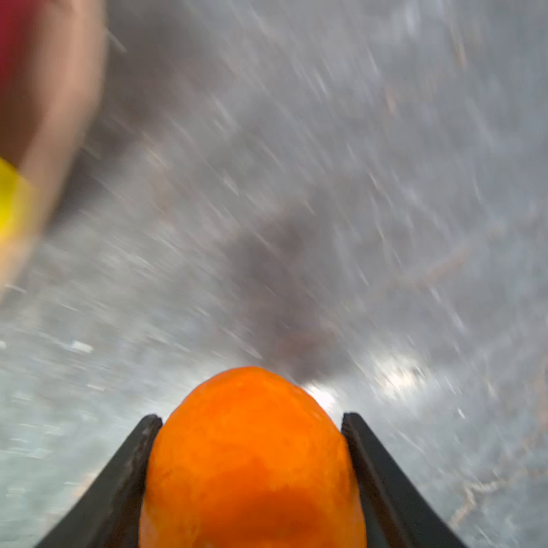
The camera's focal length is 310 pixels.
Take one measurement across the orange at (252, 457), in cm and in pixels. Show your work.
True size ≈ 4.9 cm
Edge pixels: (150, 457), (350, 457)
Size in the image = 350 − 150 = 200 px
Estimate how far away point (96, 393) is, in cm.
16.0
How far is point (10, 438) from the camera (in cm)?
17.0
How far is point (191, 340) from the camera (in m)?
0.150
